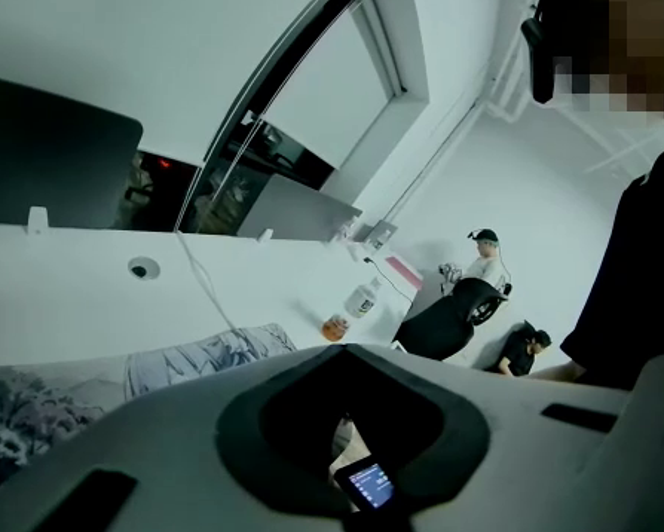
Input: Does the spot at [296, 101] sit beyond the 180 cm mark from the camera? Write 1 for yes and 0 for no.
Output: 0
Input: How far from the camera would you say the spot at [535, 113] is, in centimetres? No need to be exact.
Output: About 166 cm.
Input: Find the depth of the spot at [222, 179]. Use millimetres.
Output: About 774 mm from the camera.
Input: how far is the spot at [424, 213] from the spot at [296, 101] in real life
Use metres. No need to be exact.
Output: Straight line: 2.08 m.
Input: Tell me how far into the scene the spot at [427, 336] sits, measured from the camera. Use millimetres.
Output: Around 768 mm.
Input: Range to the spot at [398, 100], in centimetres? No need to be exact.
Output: Maybe 109 cm.
